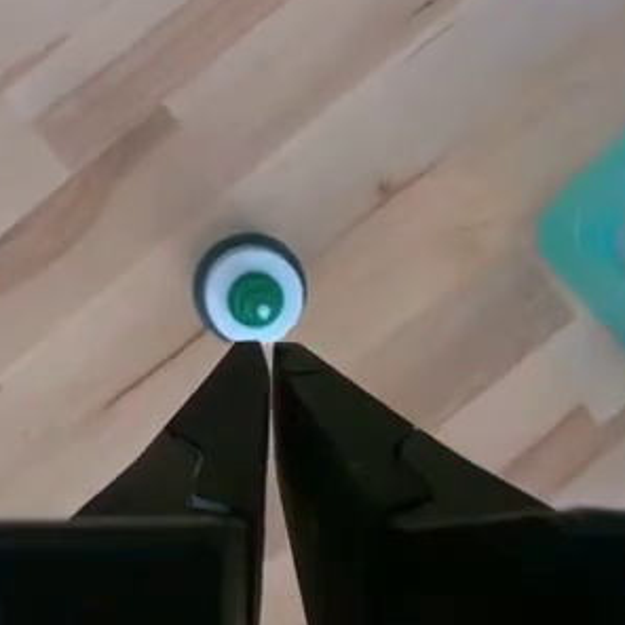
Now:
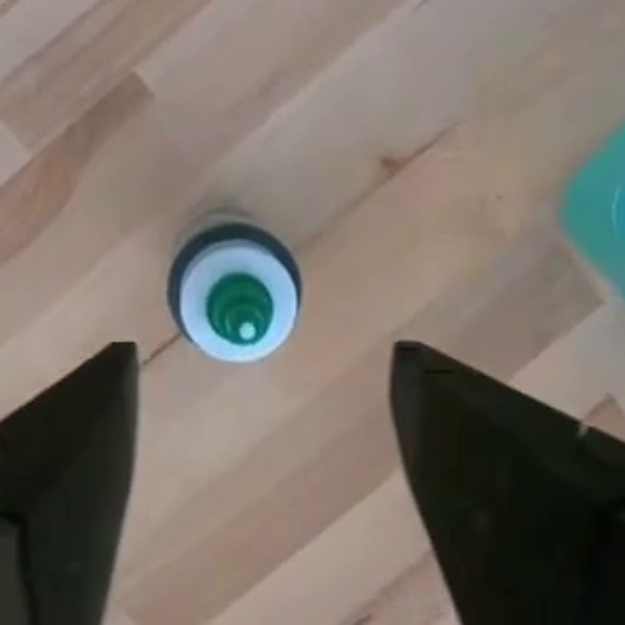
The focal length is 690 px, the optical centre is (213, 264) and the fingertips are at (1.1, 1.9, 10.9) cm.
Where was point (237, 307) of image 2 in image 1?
[255, 296]
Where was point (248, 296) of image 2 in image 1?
[263, 289]
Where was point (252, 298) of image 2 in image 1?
[266, 290]
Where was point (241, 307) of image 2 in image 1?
[258, 296]
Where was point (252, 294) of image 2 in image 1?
[266, 288]
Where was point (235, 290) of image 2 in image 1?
[252, 284]
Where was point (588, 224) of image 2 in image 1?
[558, 247]
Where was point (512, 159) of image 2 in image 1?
[494, 187]
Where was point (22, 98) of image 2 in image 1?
[63, 125]
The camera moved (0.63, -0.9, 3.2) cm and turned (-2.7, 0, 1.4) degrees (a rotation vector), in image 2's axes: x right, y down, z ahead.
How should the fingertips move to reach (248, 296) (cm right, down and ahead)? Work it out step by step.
Same point in image 1: (263, 289)
Lens distortion: small
Corrected for the turn = (263, 289) rotated by (2.7, 0, -1.4) degrees = (263, 255)
Parallax in y = 255 - 296 = -41 px
Pixels from centre = 255 - 264 = -9 px
Depth = (focal length · move down - pixels from centre · move ahead) / parallax = (690 · (-0.9) - (-9) · 3.2) / (-41) = (-621 - (-28.8)) / (-41) = -592.2 / (-41) = 14.4 cm
Right of the camera = (x - centre x) · depth / focal length = (248 - 213) · 14.4 / 690 = 0.7 cm
Down from the camera = (y - centre y) · depth / focal length = (296 - 264) · 14.4 / 690 = 0.7 cm
Offset = (right, down, depth) - fingertips = (0.7, 0.7, 14.4) - (1.1, 1.9, 10.9) = (-0.4, -1.2, 3.5) cm
Between the fingers? no
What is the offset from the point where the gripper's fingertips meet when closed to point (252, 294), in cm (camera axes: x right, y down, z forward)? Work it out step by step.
Same point in image 1: (266, 288)
Lens distortion: small
Corrected for the turn = (266, 288) rotated by (2.7, 0, -1.4) degrees = (266, 254)
Parallax in y = 254 - 294 = -40 px
Pixels from centre = 254 - 264 = -10 px
Depth = (focal length · move down - pixels from centre · move ahead) / parallax = (690 · (-0.9) - (-10) · 3.2) / (-40) = (-621 - (-32)) / (-40) = -589 / (-40) = 14.7 cm
Right of the camera = (x - centre x) · depth / focal length = (252 - 213) · 14.7 / 690 = 0.8 cm
Down from the camera = (y - centre y) · depth / focal length = (294 - 264) · 14.7 / 690 = 0.6 cm
Offset = (right, down, depth) - fingertips = (0.8, 0.6, 14.7) - (1.1, 1.9, 10.9) = (-0.3, -1.3, 3.8) cm
Between the fingers? no
